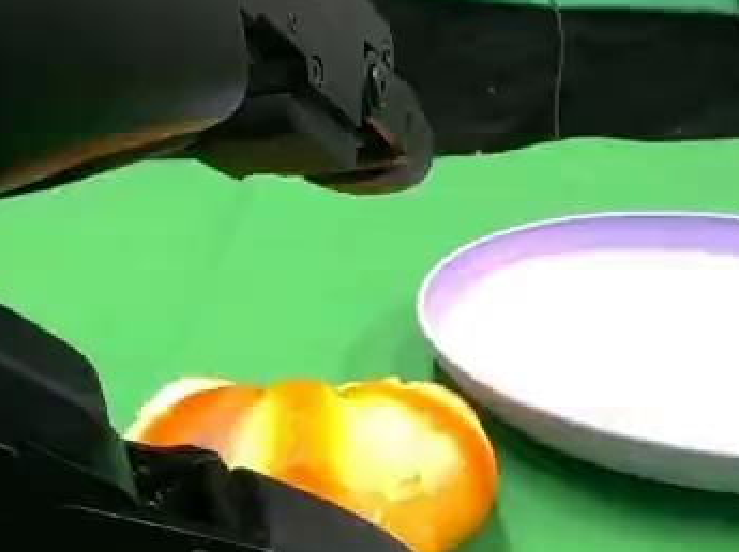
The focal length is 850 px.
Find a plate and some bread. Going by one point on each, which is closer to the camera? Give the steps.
Plate: at (703, 349), depth ~ 31.5 cm
Bread: at (360, 450), depth ~ 20.1 cm
Comparison: 20.1 < 31.5
Answer: bread
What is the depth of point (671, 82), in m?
0.901
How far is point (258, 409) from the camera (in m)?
0.210
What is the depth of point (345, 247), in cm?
44.9
